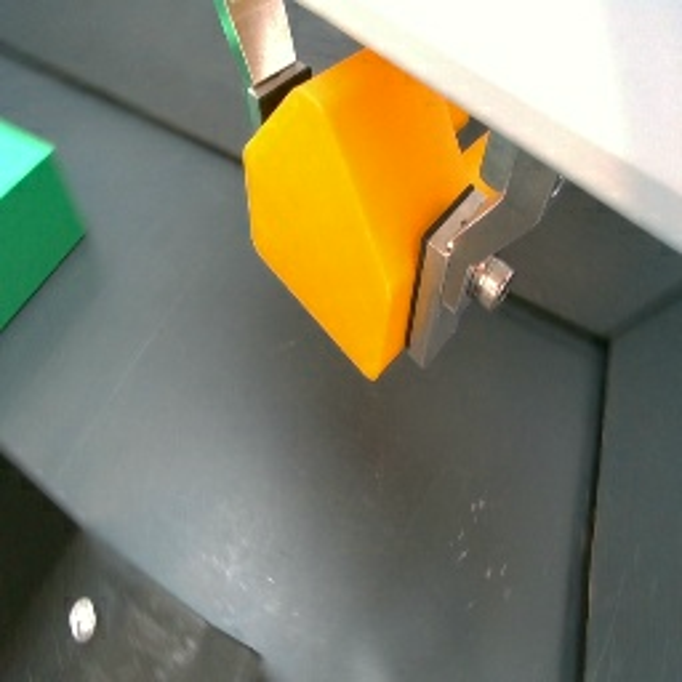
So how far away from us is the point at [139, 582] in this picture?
7.1 inches
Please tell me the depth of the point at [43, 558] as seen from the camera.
6.8 inches
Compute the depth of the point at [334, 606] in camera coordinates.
7.4 inches
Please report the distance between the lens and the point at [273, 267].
6.3 inches
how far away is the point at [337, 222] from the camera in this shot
4.7 inches
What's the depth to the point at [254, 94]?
5.5 inches
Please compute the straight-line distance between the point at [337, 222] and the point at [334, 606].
5.3 inches
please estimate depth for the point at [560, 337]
10.3 inches
